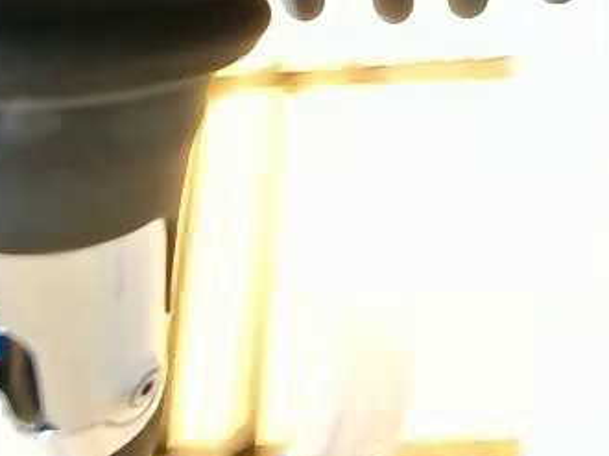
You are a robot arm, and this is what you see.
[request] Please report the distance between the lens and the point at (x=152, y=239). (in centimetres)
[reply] 8.3 cm, roughly.
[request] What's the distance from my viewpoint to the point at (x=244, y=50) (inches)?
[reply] Maybe 2.8 in.
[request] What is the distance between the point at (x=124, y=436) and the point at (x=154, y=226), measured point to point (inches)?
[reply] Looks like 1.5 in.
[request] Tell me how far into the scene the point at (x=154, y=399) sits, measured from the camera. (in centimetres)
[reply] 10.1 cm, roughly.
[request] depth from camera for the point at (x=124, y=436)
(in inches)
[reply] Its depth is about 4.0 in.
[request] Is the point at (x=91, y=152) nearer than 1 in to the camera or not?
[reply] no
